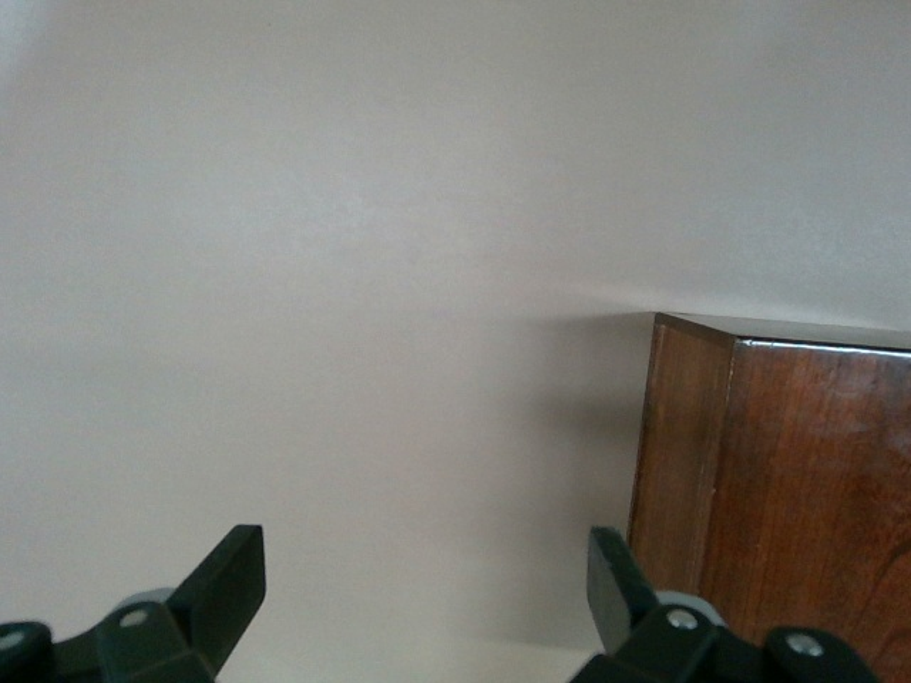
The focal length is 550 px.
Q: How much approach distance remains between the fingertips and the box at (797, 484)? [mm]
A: 224 mm
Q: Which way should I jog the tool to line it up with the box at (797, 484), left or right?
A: right
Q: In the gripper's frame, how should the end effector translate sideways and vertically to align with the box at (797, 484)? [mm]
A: right: 252 mm, down: 56 mm
